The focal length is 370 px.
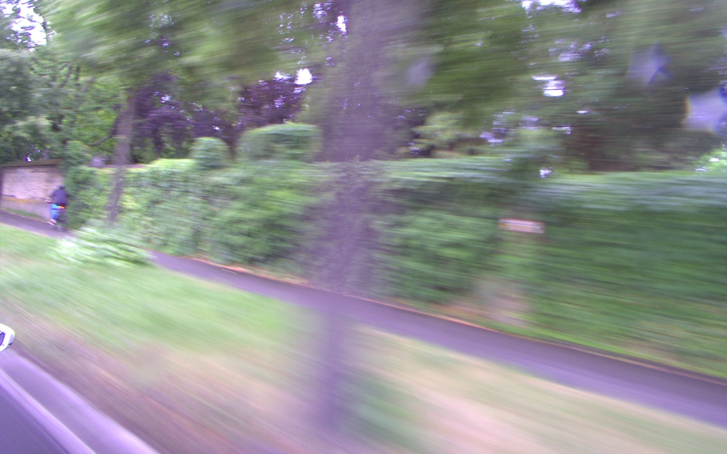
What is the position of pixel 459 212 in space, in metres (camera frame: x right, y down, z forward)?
(1.77, -0.44, 7.01)

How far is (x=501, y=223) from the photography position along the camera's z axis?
21.4 ft

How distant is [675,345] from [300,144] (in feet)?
27.2

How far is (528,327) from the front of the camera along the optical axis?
5.92 meters

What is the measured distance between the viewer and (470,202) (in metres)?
6.82

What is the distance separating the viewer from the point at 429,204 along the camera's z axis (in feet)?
23.9

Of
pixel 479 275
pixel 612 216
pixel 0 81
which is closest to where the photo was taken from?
pixel 612 216

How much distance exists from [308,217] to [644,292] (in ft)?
20.5

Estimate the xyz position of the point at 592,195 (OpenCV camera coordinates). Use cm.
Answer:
(348, -62, 572)

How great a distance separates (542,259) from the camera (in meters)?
6.12

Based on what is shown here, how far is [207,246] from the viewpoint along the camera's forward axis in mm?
10394

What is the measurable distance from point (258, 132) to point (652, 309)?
940cm

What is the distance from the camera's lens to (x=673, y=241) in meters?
5.25

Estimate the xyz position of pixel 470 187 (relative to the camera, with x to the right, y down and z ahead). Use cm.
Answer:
(192, -88, 685)

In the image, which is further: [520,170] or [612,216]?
[520,170]

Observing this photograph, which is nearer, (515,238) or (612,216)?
(612,216)

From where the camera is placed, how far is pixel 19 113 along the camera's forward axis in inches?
513

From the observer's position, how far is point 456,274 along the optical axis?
654 centimetres

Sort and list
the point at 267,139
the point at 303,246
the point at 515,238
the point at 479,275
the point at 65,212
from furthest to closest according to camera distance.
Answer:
the point at 65,212 → the point at 267,139 → the point at 303,246 → the point at 479,275 → the point at 515,238

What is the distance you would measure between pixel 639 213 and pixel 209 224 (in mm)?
8969

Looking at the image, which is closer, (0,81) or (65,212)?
(65,212)

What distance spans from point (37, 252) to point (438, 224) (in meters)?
7.94

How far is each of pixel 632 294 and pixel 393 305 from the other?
3795 millimetres
